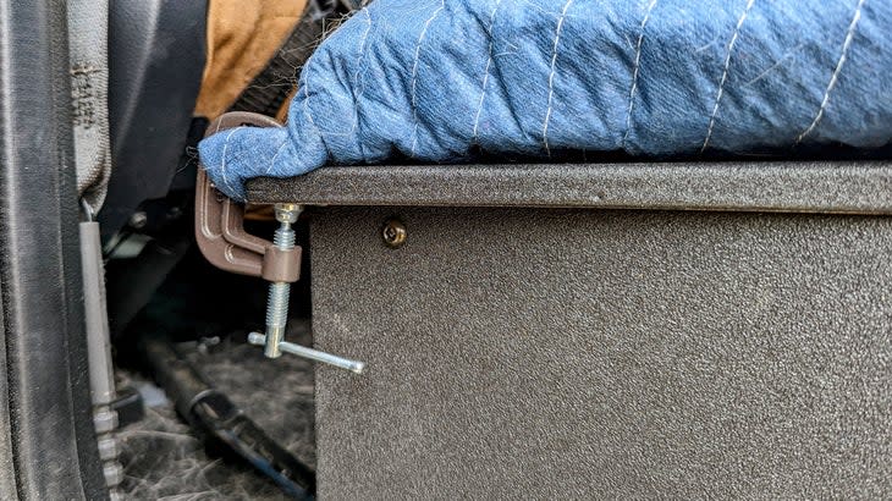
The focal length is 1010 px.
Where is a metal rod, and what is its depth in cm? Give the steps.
Pixel: (310, 353)
Edges: (248, 336), (364, 369)
Span in pixels = √((364 - 248)² + (369 - 336)²) = 121 px
Physical span ≈ 5.9 cm
Distance = focal length × physical span / span in pixels = 1010 × 5.9 / 121 = 49.2 cm
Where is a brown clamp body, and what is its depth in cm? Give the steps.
Pixel: (231, 223)
Edges: (212, 122), (252, 275)
Span in pixels = √((252 - 212)² + (275 - 122)²) = 158 px
Physical span ≈ 7.9 cm
Distance = focal length × physical span / span in pixels = 1010 × 7.9 / 158 = 50.5 cm
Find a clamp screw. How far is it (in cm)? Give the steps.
Pixel: (280, 287)
Edges: (271, 357), (288, 204)
Span in pixels = √((288 - 271)² + (357 - 204)²) = 154 px
Physical span ≈ 7.5 cm
Distance = focal length × physical span / span in pixels = 1010 × 7.5 / 154 = 49.2 cm
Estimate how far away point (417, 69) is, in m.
0.41
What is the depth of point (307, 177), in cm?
44.9
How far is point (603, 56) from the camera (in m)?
0.38
